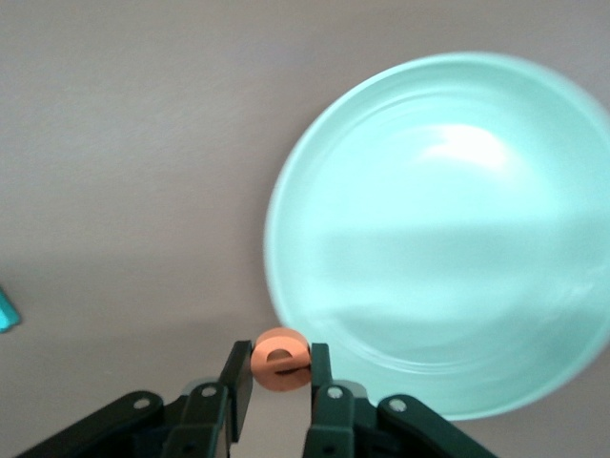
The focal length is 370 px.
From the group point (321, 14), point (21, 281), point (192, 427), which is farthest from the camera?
point (21, 281)

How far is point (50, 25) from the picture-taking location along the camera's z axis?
21.1 centimetres

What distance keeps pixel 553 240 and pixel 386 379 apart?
128mm

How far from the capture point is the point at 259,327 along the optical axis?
23.1 cm

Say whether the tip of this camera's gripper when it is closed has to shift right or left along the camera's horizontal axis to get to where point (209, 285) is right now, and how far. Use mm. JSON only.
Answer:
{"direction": "left", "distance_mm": 50}

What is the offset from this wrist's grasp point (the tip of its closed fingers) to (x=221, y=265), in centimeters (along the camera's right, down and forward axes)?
(-4.2, -3.8, 6.3)

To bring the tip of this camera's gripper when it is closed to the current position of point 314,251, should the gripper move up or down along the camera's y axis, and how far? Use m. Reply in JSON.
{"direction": "up", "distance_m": 0.048}

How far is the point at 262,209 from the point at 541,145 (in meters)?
0.162

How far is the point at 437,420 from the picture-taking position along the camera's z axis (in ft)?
0.336

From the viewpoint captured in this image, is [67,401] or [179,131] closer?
[179,131]

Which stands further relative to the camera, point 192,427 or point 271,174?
point 271,174

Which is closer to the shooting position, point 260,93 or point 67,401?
point 260,93

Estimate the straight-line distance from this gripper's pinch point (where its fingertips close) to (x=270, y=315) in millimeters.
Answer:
68

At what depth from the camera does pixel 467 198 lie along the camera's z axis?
0.214m

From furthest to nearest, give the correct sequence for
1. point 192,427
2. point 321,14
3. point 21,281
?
point 21,281, point 321,14, point 192,427

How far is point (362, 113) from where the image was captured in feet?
0.652

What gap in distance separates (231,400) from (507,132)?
0.196 meters

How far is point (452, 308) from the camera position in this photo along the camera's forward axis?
22.3cm

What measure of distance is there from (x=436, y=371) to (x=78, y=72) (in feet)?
0.913

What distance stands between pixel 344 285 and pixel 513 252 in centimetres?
10.2

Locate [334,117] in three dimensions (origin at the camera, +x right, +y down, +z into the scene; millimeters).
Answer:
(14, -59, 192)

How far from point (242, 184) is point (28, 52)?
5.73 inches

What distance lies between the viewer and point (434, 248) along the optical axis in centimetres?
21.9

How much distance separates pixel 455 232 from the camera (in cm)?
21.7

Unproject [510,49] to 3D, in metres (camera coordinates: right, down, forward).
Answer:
(0.115, -0.102, 0.206)

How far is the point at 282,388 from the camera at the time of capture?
0.150 m

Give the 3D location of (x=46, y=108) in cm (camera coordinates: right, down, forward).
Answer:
(-15.5, -7.3, 21.7)
